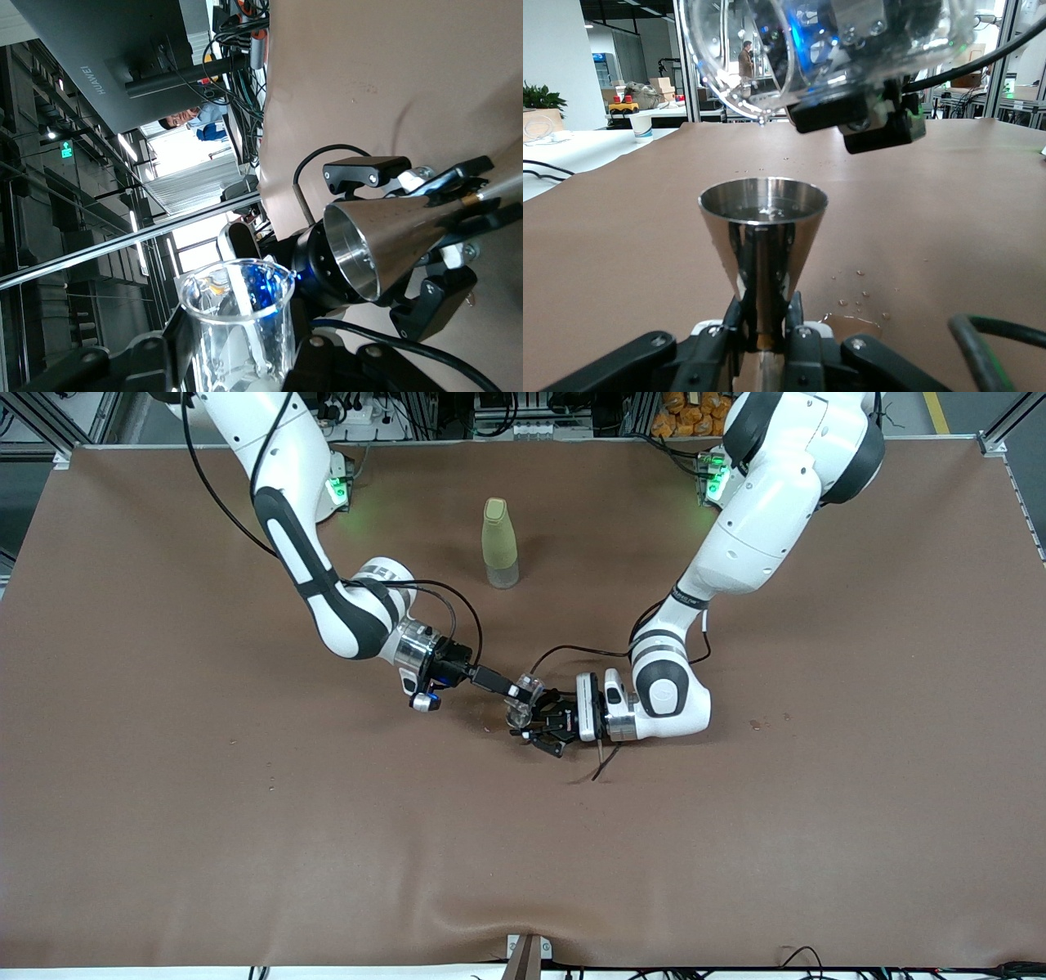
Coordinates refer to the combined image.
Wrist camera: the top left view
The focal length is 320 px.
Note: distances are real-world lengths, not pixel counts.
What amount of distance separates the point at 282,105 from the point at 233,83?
30.6cm

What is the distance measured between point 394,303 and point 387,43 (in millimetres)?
221

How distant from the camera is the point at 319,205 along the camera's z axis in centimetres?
61.9

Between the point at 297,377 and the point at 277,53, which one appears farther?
the point at 277,53

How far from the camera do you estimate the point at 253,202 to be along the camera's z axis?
4.601ft

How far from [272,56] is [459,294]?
0.55 meters

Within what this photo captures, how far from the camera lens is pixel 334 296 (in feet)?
0.81

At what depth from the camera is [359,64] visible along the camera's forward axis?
1.081 feet

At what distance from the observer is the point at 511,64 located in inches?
7.19

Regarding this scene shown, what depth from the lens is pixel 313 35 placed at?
41.3 centimetres

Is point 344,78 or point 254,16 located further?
point 254,16

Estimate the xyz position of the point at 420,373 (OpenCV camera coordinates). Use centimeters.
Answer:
(4.8, 5.4, 9.6)

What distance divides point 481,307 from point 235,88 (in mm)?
797

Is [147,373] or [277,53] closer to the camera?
[147,373]

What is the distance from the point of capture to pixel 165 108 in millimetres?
1035

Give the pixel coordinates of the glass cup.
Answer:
(238, 327)

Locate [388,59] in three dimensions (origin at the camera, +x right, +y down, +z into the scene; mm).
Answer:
(113, -125, 285)

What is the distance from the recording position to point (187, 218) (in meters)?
1.34
